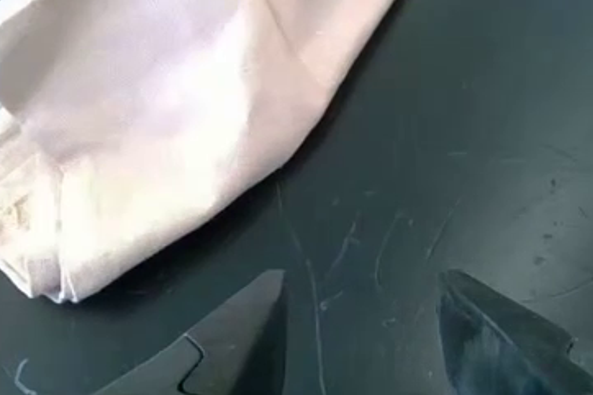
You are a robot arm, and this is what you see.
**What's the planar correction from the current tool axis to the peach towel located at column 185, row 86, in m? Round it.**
0.06 left, 0.03 up

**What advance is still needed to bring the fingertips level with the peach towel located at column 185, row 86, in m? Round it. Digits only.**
0.11

